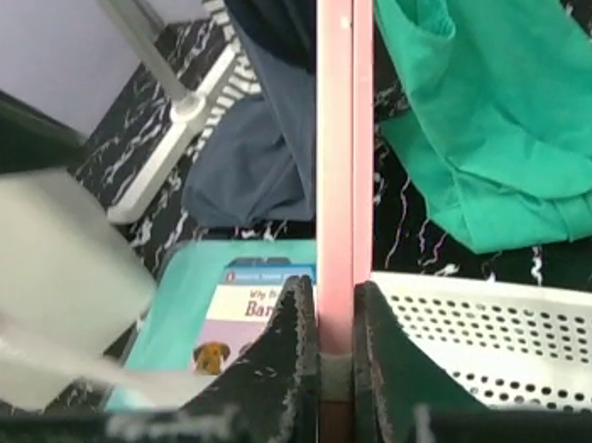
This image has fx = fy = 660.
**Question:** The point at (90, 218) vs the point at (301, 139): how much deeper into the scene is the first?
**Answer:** 7.4 inches

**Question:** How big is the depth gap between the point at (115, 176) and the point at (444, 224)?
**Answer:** 13.1 inches

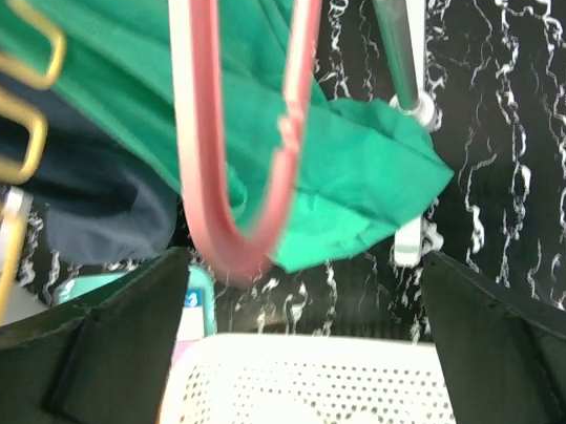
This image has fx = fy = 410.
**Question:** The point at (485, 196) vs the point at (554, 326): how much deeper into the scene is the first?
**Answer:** 15.7 inches

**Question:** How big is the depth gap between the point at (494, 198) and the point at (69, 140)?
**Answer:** 5.7 inches

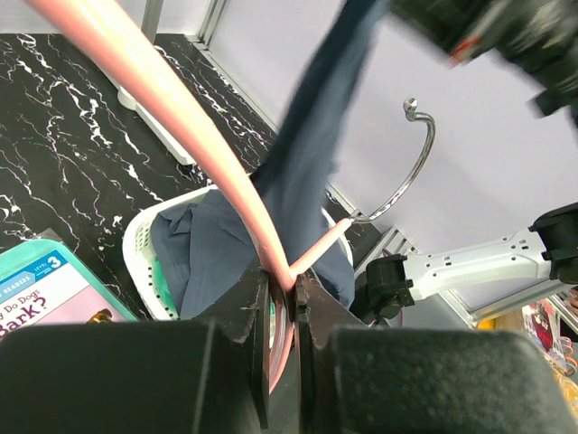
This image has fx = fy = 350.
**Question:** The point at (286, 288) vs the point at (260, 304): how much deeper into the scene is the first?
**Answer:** 0.8 inches

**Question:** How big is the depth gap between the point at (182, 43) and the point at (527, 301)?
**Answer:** 4.8 inches

